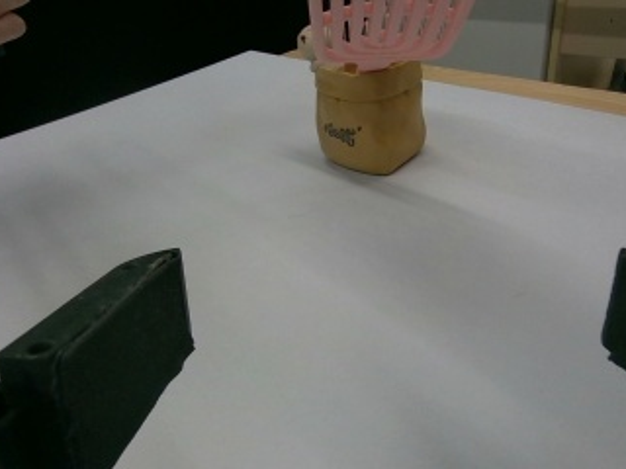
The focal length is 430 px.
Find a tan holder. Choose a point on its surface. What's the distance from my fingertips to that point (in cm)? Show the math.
Where the fingertips would meet: pixel (390, 266), depth ≈ 11.2 cm
Tan holder: pixel (368, 114), depth ≈ 28.7 cm
Ahead = object depth - fingertip depth = 28.7 - 11.2 = 17.5 cm
Right of the fingertips ≈ -0.1 cm
Down from the fingertips ≈ -9.0 cm
Total distance = √(ahead² + right² + down²) = √(17.5² + (-0.1)² + (-9.0)²) = 19.7 cm
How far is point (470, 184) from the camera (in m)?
0.29
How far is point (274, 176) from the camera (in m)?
0.34
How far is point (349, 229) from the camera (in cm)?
27.1
